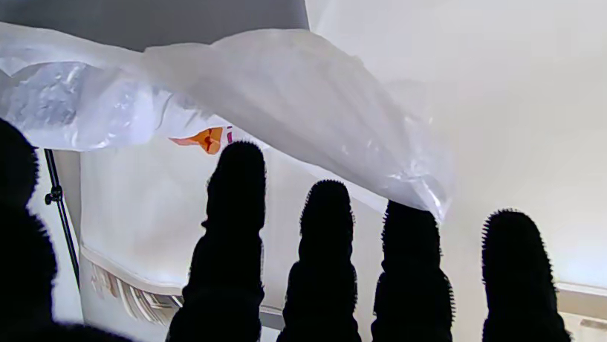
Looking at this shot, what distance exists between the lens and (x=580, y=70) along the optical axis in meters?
0.383

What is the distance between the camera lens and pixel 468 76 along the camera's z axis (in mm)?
431

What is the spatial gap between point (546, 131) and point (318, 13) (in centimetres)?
28.1

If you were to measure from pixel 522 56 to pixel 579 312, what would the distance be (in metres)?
0.253

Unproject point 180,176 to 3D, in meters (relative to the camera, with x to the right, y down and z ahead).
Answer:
(-0.205, 0.008, 0.666)

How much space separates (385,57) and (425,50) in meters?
0.045

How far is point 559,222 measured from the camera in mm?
415

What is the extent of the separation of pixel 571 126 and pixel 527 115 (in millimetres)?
37

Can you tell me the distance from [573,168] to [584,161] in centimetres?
1.1

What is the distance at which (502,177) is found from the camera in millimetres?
432

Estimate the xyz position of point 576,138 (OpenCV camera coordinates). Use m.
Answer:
(0.254, -0.031, 0.395)

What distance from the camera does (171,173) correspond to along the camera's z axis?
2.214 feet

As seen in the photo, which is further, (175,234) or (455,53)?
(175,234)

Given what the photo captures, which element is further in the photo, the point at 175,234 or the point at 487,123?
the point at 175,234

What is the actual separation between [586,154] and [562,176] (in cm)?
2.9

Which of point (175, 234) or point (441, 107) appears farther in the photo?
point (175, 234)

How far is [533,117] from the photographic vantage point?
0.409 m

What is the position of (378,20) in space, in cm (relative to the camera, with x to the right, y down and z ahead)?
(8.6, -17.4, 46.3)

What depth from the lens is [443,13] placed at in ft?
1.409

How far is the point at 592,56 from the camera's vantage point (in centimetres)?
37.7

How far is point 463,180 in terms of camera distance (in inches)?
17.77
